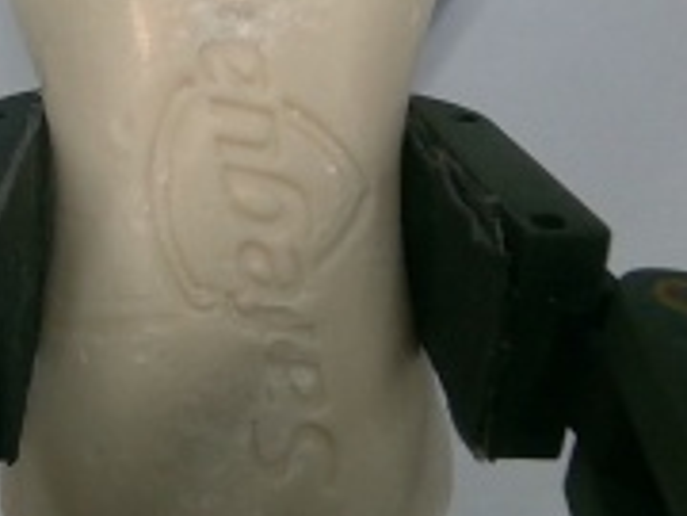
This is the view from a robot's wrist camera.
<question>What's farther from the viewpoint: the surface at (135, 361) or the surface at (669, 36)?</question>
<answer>The surface at (669, 36), I'd say.</answer>
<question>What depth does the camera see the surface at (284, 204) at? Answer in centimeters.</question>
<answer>The surface at (284, 204) sits about 9.3 centimeters away.</answer>
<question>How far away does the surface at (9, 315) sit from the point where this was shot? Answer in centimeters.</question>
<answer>Estimated at 8.0 centimeters.</answer>
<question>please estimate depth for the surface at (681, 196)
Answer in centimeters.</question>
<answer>I'd say 21.8 centimeters.</answer>
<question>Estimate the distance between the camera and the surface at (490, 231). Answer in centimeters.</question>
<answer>8.6 centimeters.</answer>
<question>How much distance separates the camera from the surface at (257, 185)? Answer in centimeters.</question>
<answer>9.2 centimeters from the camera.</answer>
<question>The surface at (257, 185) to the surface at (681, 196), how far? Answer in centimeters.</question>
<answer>They're about 15.4 centimeters apart.</answer>
